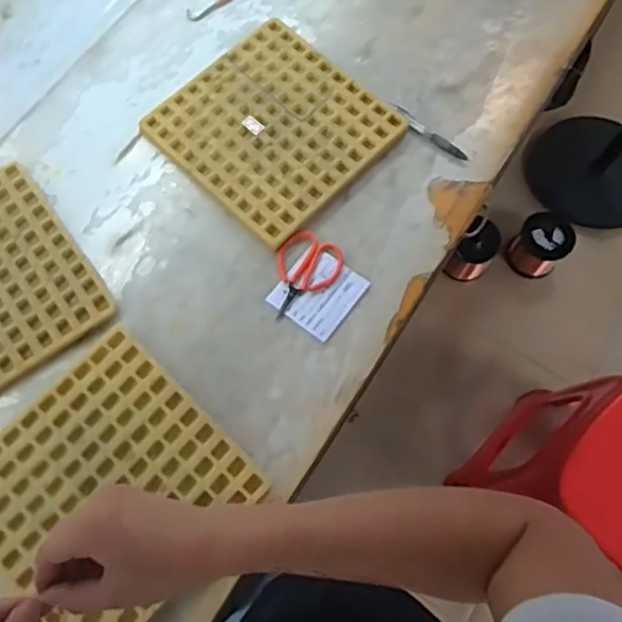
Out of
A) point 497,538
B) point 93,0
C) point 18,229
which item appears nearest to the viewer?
point 497,538

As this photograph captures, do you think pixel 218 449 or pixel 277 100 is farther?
pixel 277 100

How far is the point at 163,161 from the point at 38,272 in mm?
215

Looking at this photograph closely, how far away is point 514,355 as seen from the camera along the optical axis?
155.7cm

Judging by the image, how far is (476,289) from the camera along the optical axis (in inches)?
62.54

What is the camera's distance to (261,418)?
70.5 centimetres

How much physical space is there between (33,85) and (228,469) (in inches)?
23.77

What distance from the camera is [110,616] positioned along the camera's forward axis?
63.1 cm

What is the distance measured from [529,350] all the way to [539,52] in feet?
2.744

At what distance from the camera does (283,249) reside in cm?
77.7

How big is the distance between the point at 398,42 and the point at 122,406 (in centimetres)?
62.9

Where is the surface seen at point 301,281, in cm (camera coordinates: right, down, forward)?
(-1.2, -3.7, 76.7)

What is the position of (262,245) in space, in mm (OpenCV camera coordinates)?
(-61, -82, 775)

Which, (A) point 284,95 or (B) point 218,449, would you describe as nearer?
(B) point 218,449

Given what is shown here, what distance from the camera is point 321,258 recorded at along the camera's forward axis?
2.550ft

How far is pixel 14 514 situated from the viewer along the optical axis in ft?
2.162

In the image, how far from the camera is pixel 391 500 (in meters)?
0.404

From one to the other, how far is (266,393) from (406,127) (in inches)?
15.93

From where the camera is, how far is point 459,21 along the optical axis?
2.991ft

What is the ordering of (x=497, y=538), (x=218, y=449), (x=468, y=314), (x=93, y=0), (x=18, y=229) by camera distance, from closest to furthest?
(x=497, y=538), (x=218, y=449), (x=18, y=229), (x=93, y=0), (x=468, y=314)

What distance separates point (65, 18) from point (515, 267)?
1.188 metres

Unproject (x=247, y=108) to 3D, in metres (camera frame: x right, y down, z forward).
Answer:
(-0.086, -0.275, 0.836)
